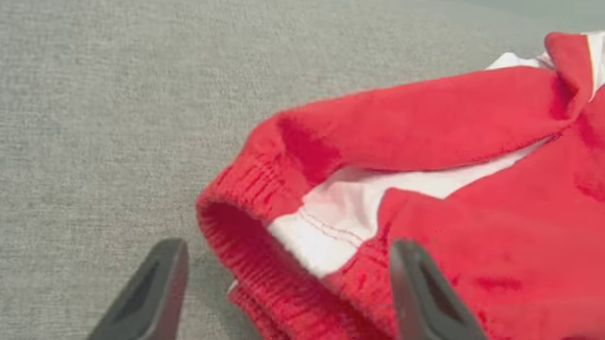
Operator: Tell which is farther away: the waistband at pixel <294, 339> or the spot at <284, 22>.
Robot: Looks like the spot at <284, 22>.
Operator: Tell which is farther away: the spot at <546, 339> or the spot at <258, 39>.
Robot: Looks like the spot at <258, 39>.
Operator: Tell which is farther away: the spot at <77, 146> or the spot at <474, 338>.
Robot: Looks like the spot at <77, 146>.
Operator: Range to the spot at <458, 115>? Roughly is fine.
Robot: I'd estimate 218mm.
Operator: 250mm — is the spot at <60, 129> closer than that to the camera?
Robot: yep
